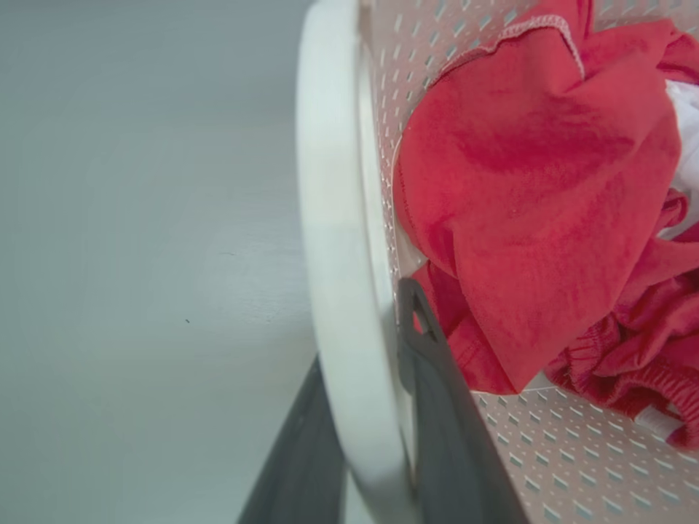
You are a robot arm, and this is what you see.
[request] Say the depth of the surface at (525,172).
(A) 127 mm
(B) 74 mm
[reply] (A)
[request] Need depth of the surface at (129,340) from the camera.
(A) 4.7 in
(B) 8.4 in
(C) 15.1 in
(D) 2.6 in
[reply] (B)
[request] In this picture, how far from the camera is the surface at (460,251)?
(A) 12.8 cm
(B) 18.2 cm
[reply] (A)
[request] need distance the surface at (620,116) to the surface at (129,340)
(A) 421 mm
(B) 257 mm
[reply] (B)
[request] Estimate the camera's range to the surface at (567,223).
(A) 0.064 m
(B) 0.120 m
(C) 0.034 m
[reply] (B)
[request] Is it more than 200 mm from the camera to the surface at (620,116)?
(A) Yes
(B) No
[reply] (B)
